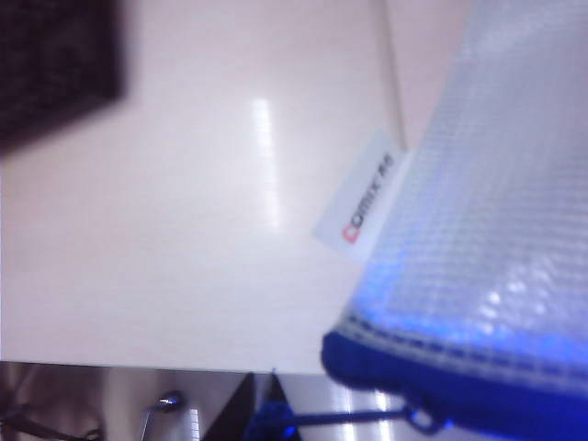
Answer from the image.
Prompt: Of the spot at pixel (117,88) and the spot at pixel (141,380), which one is farther from the camera?
Response: the spot at pixel (141,380)

Prompt: Distance of the spot at pixel (152,245) from the lens?
Response: 30 cm

Prompt: What's the distance from my viewpoint to the spot at pixel (420,219)?
Response: 19 cm

Prompt: Report the depth value at the spot at pixel (567,204).
Response: 16 cm

Prompt: So how far away from us is the spot at pixel (35,90) in this picture?
Response: 32 cm

Prompt: Calculate the distance from the spot at pixel (117,88) to the spot at pixel (152,245).
Response: 13 cm

